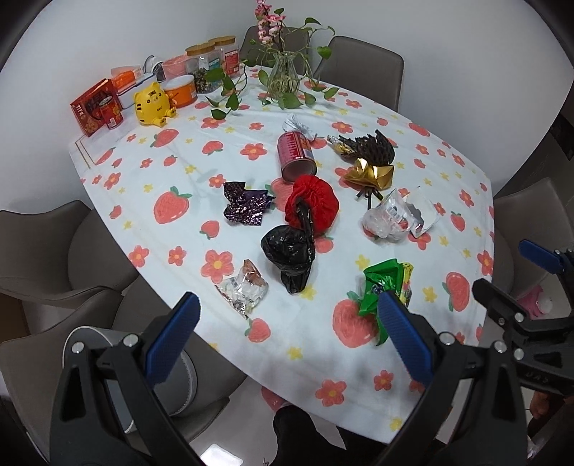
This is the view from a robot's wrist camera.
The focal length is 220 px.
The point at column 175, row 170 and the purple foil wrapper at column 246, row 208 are 213 mm apart.
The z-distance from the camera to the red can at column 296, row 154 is 361 mm.
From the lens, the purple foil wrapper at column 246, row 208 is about 346 mm away.
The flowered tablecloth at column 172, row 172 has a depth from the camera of 417 mm.
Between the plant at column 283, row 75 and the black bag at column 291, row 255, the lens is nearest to the black bag.
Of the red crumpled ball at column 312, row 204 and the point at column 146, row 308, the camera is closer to the red crumpled ball at column 312, row 204.
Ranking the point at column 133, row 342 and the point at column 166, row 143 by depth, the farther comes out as the point at column 166, row 143.
